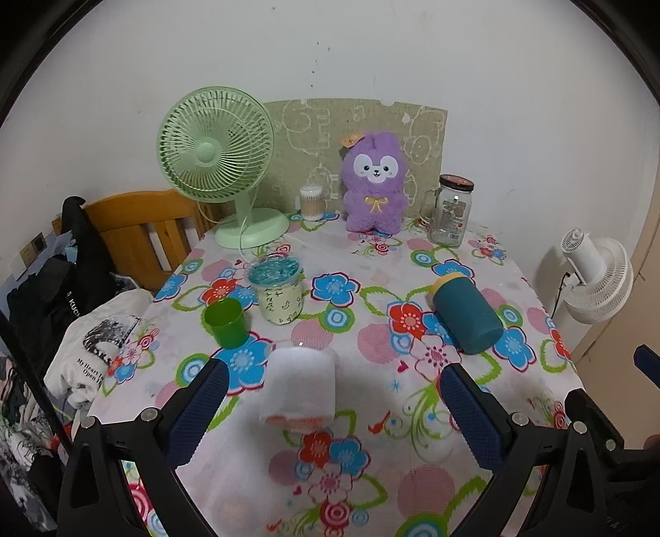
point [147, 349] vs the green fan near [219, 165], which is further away the green fan near [219, 165]
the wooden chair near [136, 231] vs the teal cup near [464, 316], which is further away the wooden chair
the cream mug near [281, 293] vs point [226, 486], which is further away the cream mug near [281, 293]
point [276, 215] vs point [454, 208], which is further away point [276, 215]
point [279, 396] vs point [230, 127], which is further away point [230, 127]
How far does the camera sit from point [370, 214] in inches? 19.7 inches
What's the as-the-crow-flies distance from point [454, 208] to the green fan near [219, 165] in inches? 17.2 inches
